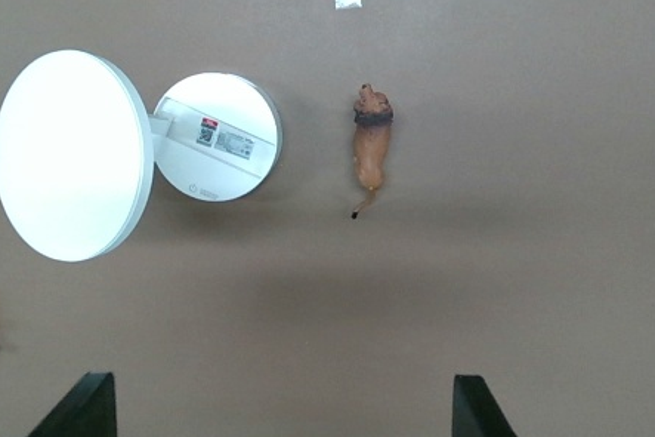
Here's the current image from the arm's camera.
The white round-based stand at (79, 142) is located 21.1 cm from the end effector's fingertips.
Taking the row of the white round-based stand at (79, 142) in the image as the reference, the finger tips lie below it.
